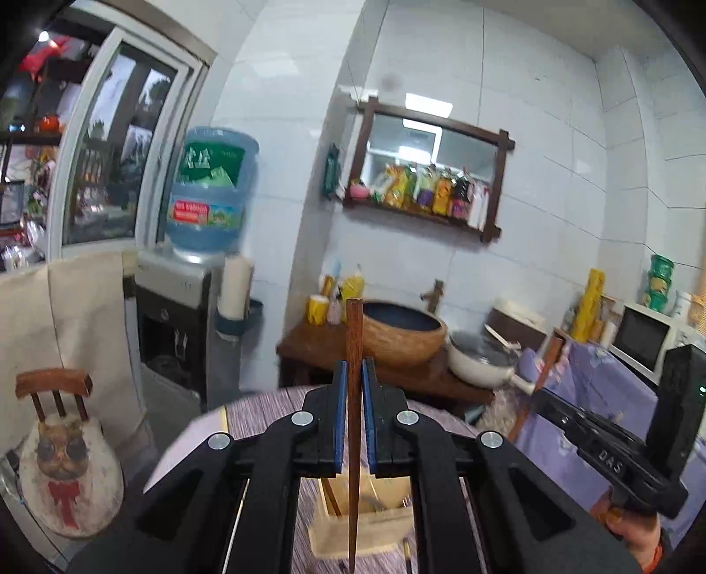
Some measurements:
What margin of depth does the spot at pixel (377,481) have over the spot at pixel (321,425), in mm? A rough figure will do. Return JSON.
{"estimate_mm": 214}
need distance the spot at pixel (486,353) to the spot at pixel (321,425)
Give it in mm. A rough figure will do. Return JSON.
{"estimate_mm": 918}
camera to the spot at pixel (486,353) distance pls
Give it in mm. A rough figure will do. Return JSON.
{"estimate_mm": 847}
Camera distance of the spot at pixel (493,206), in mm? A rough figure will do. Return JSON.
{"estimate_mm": 1066}
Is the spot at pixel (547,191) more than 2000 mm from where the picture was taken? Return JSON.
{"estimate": false}
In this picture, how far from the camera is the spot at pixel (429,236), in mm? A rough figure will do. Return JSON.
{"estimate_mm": 1175}
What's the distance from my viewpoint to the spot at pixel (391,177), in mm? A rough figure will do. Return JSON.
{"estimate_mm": 1070}
